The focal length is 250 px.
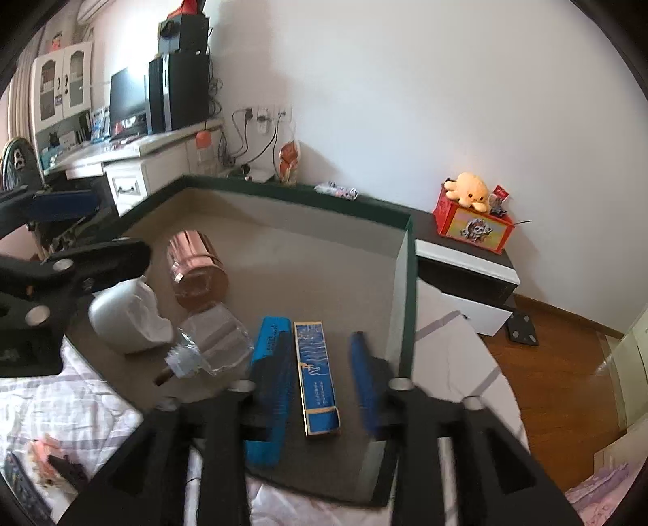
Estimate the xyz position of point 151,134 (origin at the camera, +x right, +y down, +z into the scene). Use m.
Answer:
(-0.727, -0.619, 0.770)

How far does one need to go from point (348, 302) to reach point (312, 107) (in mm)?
1046

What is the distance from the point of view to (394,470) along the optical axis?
7.5 centimetres

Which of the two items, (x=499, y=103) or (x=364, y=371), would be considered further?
(x=499, y=103)

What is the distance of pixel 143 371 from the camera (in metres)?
0.14

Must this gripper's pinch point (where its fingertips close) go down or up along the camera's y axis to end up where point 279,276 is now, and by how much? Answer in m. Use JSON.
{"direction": "up", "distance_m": 0.038}

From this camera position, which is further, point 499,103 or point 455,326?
point 499,103

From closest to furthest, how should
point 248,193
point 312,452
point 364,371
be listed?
point 364,371 → point 312,452 → point 248,193

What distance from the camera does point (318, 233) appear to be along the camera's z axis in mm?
270

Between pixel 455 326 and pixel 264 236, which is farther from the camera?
pixel 264 236

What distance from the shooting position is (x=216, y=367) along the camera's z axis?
144 millimetres

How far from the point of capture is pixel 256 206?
270 mm

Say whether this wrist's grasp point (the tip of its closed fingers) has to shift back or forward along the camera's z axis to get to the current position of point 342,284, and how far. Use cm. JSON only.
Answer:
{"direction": "forward", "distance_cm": 9.8}

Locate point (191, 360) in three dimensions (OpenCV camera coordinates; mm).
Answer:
(-80, 52, 135)

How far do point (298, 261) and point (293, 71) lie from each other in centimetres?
105.7

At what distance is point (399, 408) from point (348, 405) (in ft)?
0.26

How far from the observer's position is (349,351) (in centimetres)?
17.6

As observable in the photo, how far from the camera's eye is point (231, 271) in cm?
22.5

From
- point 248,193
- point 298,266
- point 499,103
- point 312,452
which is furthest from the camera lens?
point 499,103

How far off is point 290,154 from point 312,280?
96.3 centimetres

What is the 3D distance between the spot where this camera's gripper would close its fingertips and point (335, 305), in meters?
0.08

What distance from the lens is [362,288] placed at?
22.6 centimetres

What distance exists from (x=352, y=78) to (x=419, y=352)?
107.8cm

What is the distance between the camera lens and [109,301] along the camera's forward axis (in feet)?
0.40

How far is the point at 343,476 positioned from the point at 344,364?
7.9 cm

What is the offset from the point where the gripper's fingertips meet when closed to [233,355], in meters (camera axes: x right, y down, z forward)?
(-0.057, 0.015, 0.022)

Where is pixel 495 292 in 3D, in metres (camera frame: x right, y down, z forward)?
(0.728, 0.062, 0.847)
